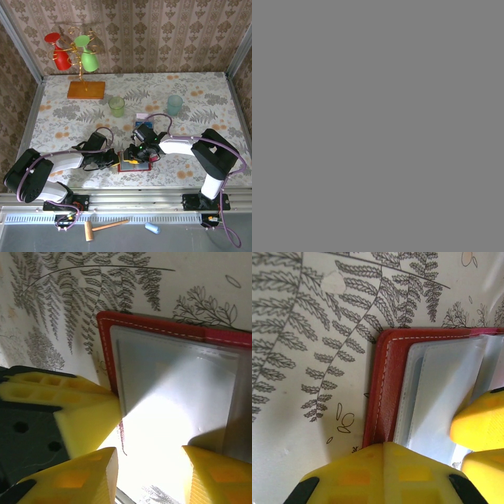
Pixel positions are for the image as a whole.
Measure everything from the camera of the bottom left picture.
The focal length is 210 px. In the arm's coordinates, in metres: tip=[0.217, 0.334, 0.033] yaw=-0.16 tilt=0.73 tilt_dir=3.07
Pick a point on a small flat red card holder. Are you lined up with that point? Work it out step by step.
Small flat red card holder: pixel (151, 326)
Spot straight below the gripper: (169, 436)
Offset right in the picture ≈ -0.012 m
Offset up in the picture ≈ 0.054 m
Picture right, in the arm's axes = (cos(yaw), sin(yaw)) = (cos(-0.16), sin(-0.16)) = (0.987, -0.159)
Picture up, in the arm's axes = (-sin(yaw), cos(yaw)) = (0.159, 0.987)
Move = offset right · picture right + offset up · picture up = -0.012 · (0.987, -0.159) + 0.054 · (0.159, 0.987) = (-0.003, 0.055) m
Goal = tip + move = (0.217, 0.334) + (-0.003, 0.055) = (0.214, 0.389) m
Distance to move = √((-0.003)² + 0.055²) = 0.055 m
Lined up (within 0.02 m)? 0.055 ≥ 0.02, so no
